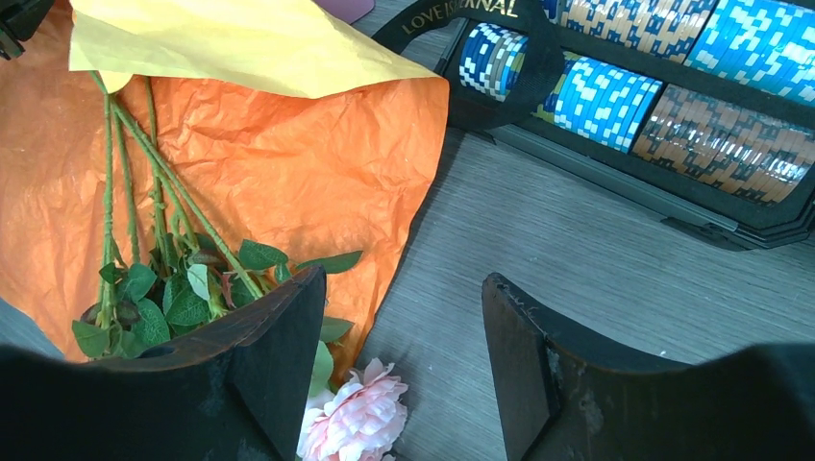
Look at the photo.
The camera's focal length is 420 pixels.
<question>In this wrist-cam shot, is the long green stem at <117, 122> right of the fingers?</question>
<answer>Nope</answer>
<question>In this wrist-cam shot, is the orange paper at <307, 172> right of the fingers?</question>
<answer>Nope</answer>
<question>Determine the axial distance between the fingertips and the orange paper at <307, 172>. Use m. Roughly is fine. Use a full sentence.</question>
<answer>Along the gripper's pointing direction, the orange paper at <307, 172> lies ahead of the fingertips by 0.16 m.</answer>
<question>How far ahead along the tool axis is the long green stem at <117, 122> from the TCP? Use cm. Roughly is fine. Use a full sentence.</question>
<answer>For the fingertips to be even with the long green stem at <117, 122>, the arm must advance 25 cm.</answer>
